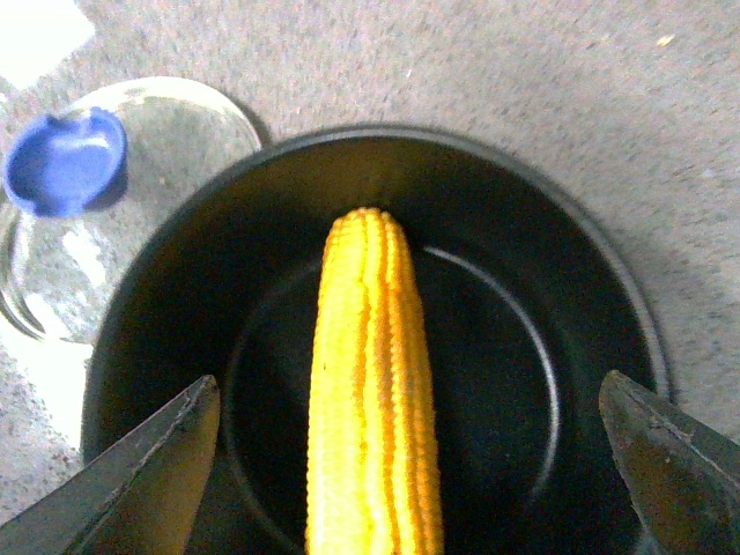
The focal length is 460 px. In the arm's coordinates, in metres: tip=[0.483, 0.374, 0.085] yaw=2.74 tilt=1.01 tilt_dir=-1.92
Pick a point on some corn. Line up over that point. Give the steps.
Corn: at (370, 383)
Spot straight below the gripper: (407, 434)
Gap right in the picture ~ -0.012 m
Gap up in the picture ~ 0.016 m
Picture right, in the arm's axes = (cos(yaw), sin(yaw)) = (cos(2.74), sin(2.74)) = (-0.920, 0.391)
Picture up, in the arm's axes = (-sin(yaw), cos(yaw)) = (-0.391, -0.920)
Move = gap right * picture right + gap up * picture up = -0.012 * (-0.920, 0.391) + 0.016 * (-0.391, -0.920) = (0.005, -0.019) m
Target = tip + move = (0.483, 0.374) + (0.005, -0.019) = (0.488, 0.355) m
Length of the move = sqrt(0.005**2 + (-0.019)**2) = 0.01965 m
Lined up to begin with (within 0.02 m)? 0.01965 < 0.02, so yes
